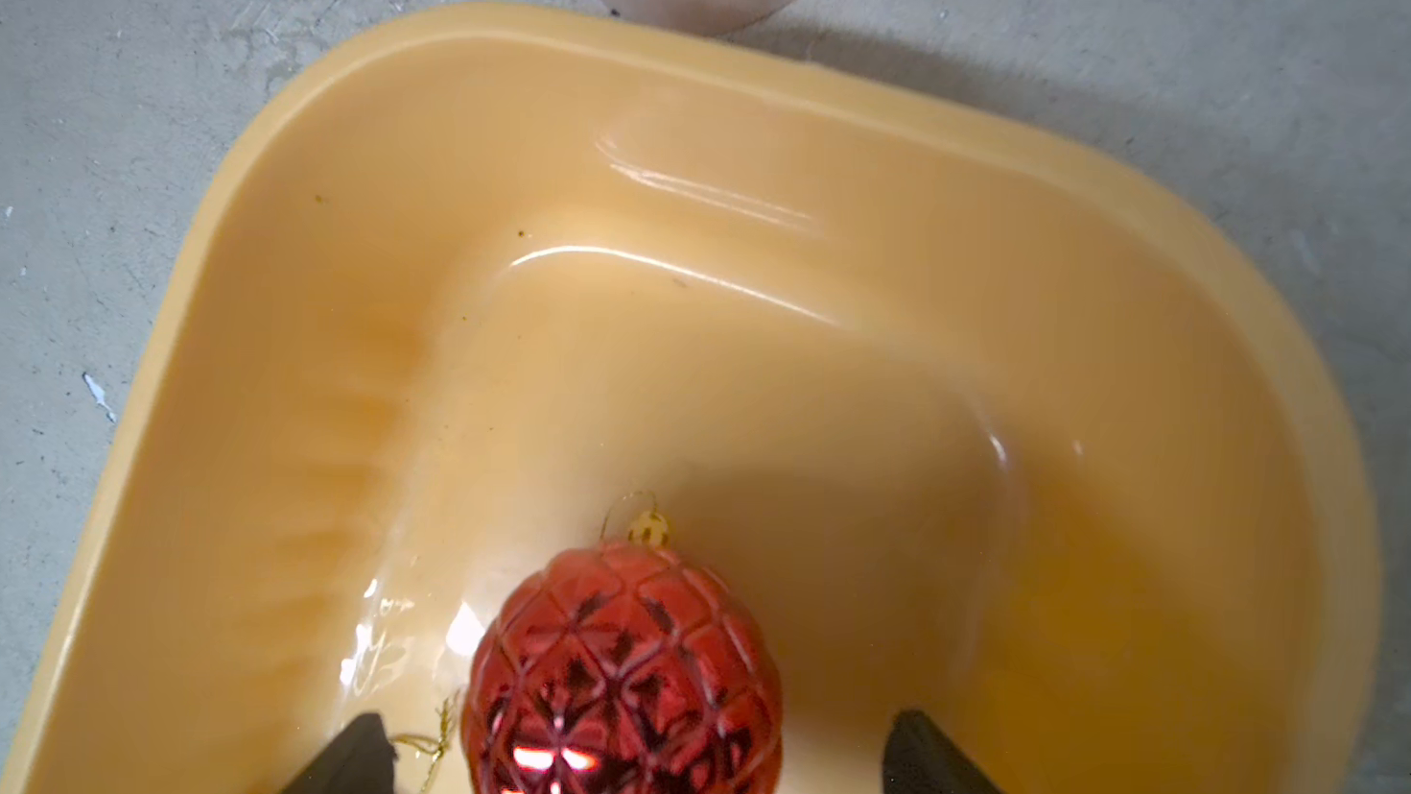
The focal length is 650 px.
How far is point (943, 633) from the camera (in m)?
0.13
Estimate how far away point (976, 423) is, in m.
0.13
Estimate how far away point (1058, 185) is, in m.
0.08
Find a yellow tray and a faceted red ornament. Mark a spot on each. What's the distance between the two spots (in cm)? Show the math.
Yellow tray: at (573, 263), depth ≈ 15.5 cm
Faceted red ornament: at (623, 691), depth ≈ 9.7 cm
Offset in the image plane ≈ 7.1 cm
Depth offset = 15.5 − 9.7 = 5.8 cm
Distance = √(offset in the image plane² + depth offset²) = √(7.1² + 5.8²) = 9.2 cm
